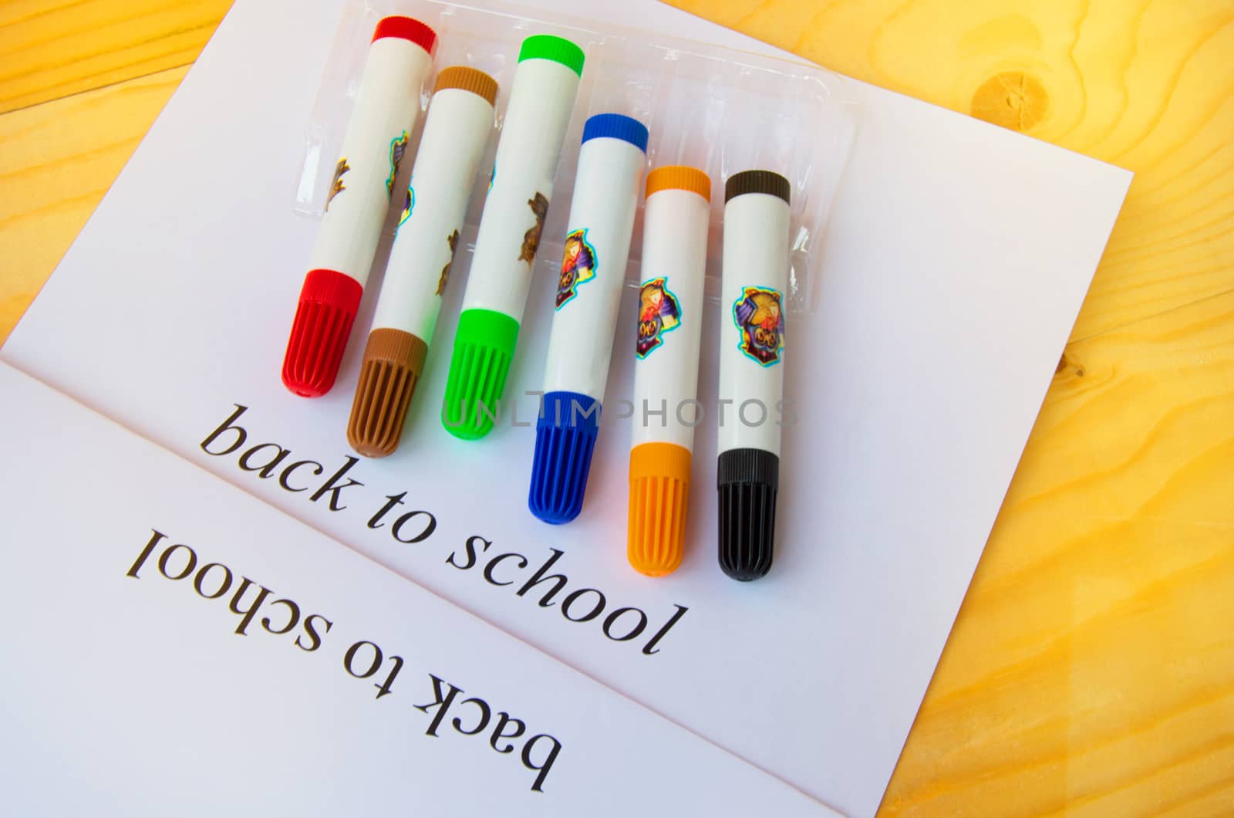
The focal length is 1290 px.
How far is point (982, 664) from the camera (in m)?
0.289
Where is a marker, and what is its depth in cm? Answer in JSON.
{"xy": [586, 310], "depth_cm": 29.5}
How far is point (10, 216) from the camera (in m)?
0.325
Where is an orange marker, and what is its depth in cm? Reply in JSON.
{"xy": [668, 366], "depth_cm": 29.2}
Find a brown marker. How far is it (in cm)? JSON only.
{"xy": [421, 258], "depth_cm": 30.0}
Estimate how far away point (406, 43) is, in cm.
32.0
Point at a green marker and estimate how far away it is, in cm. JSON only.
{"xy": [509, 231], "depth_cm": 30.1}
